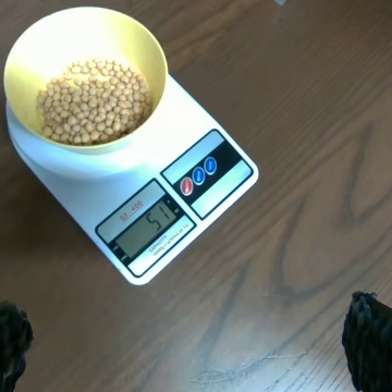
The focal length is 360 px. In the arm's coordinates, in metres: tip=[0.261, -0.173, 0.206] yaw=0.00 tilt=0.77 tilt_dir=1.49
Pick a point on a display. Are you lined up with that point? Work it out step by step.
Display: at (153, 222)
Spot straight below the gripper: (166, 314)
Offset right in the image ~ -0.014 m
Offset up in the image ~ 0.074 m
Image right, in the arm's axes = (cos(yaw), sin(yaw)) = (cos(0.00), sin(0.00)) = (1.000, 0.000)
Image up, in the arm's axes = (-sin(yaw), cos(yaw)) = (0.000, 1.000)
Move = offset right * image right + offset up * image up = -0.014 * (1.000, 0.000) + 0.074 * (0.000, 1.000) = (-0.014, 0.074) m
Goal = tip + move = (0.261, -0.173) + (-0.014, 0.074) = (0.247, -0.099) m
Distance to move = sqrt((-0.014)**2 + 0.074**2) = 0.075 m
Lined up (within 0.02 m)? 0.075 >= 0.02, so no
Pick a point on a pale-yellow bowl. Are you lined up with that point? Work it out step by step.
Pale-yellow bowl: at (27, 49)
Spot straight below the gripper: (166, 314)
Offset right in the image ~ -0.114 m
Offset up in the image ~ 0.191 m
Image right, in the arm's axes = (cos(yaw), sin(yaw)) = (cos(0.00), sin(0.00)) = (1.000, 0.000)
Image up, in the arm's axes = (-sin(yaw), cos(yaw)) = (0.000, 1.000)
Move = offset right * image right + offset up * image up = -0.114 * (1.000, 0.000) + 0.191 * (0.000, 1.000) = (-0.114, 0.191) m
Goal = tip + move = (0.261, -0.173) + (-0.114, 0.191) = (0.147, 0.018) m
Distance to move = sqrt((-0.114)**2 + 0.191**2) = 0.222 m
Lined up (within 0.02 m)? 0.222 >= 0.02, so no
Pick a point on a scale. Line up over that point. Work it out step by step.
Scale: at (202, 113)
Spot straight below the gripper: (166, 314)
Offset right in the image ~ 0.027 m
Offset up in the image ~ 0.177 m
Image right, in the arm's axes = (cos(yaw), sin(yaw)) = (cos(0.00), sin(0.00)) = (1.000, 0.000)
Image up, in the arm's axes = (-sin(yaw), cos(yaw)) = (0.000, 1.000)
Move = offset right * image right + offset up * image up = 0.027 * (1.000, 0.000) + 0.177 * (0.000, 1.000) = (0.027, 0.177) m
Goal = tip + move = (0.261, -0.173) + (0.027, 0.177) = (0.288, 0.004) m
Distance to move = sqrt(0.027**2 + 0.177**2) = 0.179 m
Lined up to begin with (within 0.02 m)? 0.179 >= 0.02, so no
